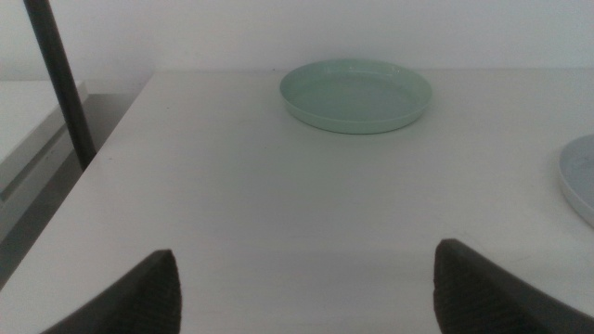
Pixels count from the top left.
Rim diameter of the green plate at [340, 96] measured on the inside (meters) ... 0.18 m
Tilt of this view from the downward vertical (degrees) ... 57°
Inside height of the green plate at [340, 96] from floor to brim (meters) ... 0.02 m
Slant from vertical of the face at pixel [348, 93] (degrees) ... 89°
